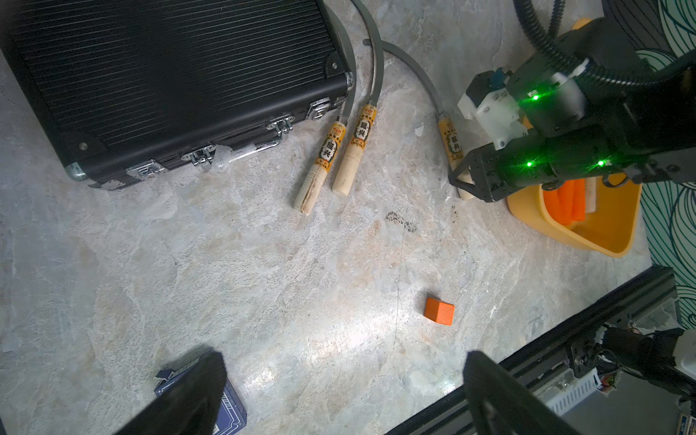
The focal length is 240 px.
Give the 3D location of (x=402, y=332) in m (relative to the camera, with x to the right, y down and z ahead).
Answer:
(0.091, 0.159, 0.374)

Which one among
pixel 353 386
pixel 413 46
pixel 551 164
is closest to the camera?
pixel 551 164

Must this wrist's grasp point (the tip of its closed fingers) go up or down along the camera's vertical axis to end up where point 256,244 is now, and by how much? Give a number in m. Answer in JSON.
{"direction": "up", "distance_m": 0.023}

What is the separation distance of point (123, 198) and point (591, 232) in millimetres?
772

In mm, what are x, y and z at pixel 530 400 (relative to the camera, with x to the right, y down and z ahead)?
(53, 47, 68)

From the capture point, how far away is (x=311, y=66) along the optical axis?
0.911 feet

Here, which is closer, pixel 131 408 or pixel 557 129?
pixel 557 129

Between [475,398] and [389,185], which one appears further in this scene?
[389,185]

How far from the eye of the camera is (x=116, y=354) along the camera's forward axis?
0.879 feet

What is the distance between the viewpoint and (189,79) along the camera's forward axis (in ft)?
0.793

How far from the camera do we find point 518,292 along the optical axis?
44.6cm

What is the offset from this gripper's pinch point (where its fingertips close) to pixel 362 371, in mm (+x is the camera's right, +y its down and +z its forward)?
(28, 151, 257)

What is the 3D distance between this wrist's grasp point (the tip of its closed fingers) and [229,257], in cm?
25.3

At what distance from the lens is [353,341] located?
350 mm

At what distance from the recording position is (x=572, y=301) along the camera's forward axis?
0.488 metres

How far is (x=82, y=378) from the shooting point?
0.259 meters

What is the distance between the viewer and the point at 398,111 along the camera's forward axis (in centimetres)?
38.2

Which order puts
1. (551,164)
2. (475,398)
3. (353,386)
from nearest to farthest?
(475,398), (551,164), (353,386)

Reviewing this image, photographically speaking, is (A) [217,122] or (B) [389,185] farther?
(B) [389,185]

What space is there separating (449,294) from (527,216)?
18.0 cm

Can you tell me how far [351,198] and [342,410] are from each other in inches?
11.03

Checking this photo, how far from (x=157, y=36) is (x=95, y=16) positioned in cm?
4.8

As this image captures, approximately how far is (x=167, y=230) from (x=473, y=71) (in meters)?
0.526

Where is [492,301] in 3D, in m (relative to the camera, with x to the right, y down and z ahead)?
(0.261, 0.131, 0.428)

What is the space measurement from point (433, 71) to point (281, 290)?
401 mm

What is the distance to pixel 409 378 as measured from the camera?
0.375m

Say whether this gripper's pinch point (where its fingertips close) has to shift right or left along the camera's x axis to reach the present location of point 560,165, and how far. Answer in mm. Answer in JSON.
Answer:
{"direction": "right", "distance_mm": 217}
